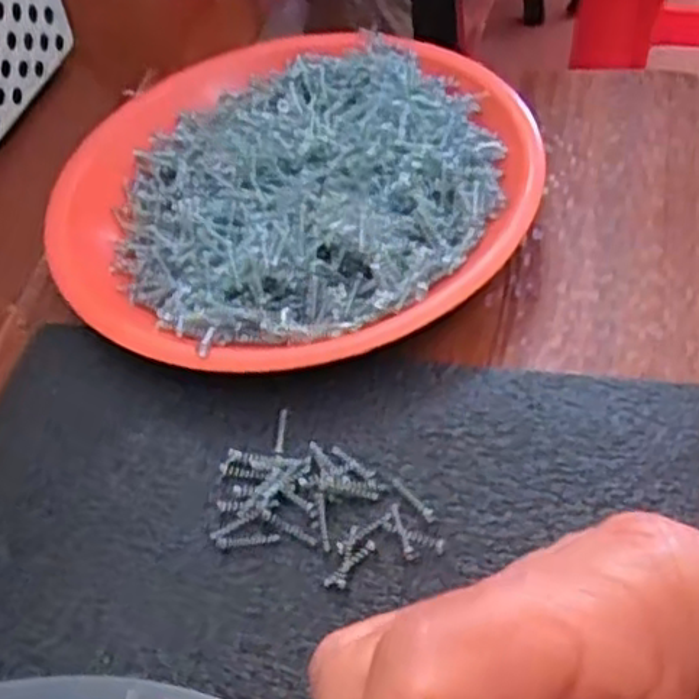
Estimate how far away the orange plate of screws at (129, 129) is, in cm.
36.0
